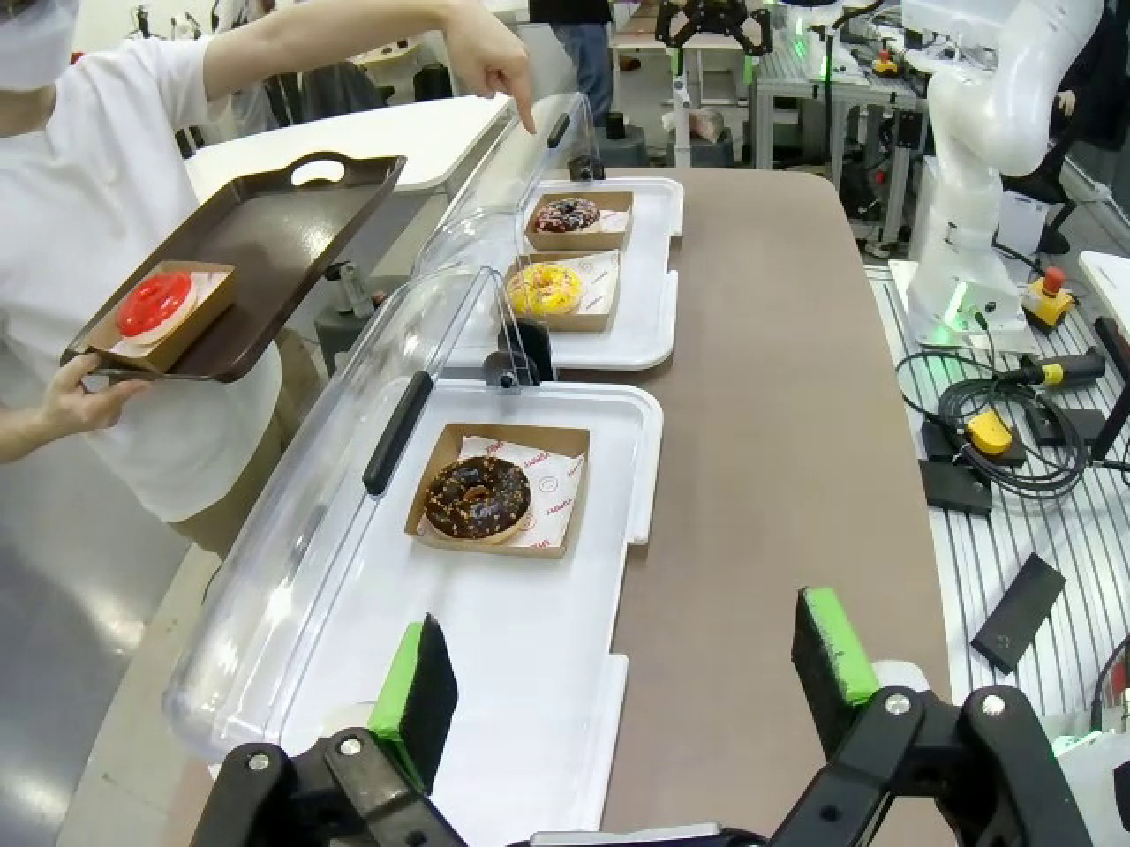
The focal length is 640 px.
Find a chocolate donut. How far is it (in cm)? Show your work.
Position in the image: (481, 494)
Edges: (428, 492), (528, 505)
Size in the image = sqrt((528 - 428)**2 + (505 - 492)**2) = 101 px
Real size ~ 8.8 cm
Distance from the camera = focal length * real size / size in the image = 640 * 8.8 / 101 = 55.8 cm
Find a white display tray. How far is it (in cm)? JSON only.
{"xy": [527, 625], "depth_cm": 47.9}
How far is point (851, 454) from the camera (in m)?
0.572
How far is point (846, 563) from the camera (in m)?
0.494
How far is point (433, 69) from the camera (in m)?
3.073
